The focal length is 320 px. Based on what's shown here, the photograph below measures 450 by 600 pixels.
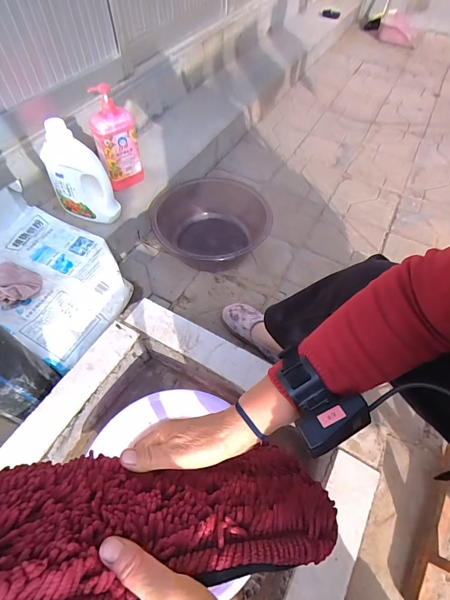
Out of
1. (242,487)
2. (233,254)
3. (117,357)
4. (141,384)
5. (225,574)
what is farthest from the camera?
(233,254)

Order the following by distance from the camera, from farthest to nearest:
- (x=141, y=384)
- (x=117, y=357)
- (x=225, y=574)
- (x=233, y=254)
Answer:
(x=233, y=254) → (x=141, y=384) → (x=117, y=357) → (x=225, y=574)

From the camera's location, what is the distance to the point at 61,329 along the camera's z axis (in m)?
0.764

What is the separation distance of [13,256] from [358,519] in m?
0.974

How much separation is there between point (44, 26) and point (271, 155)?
88.5 centimetres

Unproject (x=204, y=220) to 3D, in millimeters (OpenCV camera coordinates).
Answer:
(-72, -276, 1121)

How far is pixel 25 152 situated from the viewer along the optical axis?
86.4cm

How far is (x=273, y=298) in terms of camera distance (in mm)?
956

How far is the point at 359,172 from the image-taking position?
53.49 inches

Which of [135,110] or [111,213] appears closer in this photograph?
[111,213]

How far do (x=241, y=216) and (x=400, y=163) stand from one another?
0.838m

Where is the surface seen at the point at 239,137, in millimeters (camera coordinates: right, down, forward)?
(62, -710, 1411)

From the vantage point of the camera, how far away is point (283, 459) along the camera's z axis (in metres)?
0.395

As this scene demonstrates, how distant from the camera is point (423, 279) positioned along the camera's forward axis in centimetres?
29.6

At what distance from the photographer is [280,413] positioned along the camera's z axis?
32.7 cm

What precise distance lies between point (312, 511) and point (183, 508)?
0.431 ft

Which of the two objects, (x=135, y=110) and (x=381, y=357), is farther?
(x=135, y=110)

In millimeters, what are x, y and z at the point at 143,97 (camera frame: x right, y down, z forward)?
(-291, -722, 1150)

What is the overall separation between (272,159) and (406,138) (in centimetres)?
69.9

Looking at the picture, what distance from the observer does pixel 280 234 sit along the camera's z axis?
1.120 meters

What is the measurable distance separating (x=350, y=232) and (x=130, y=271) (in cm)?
76.7

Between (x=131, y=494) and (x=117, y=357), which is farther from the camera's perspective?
(x=117, y=357)

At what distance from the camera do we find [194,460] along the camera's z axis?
0.322m
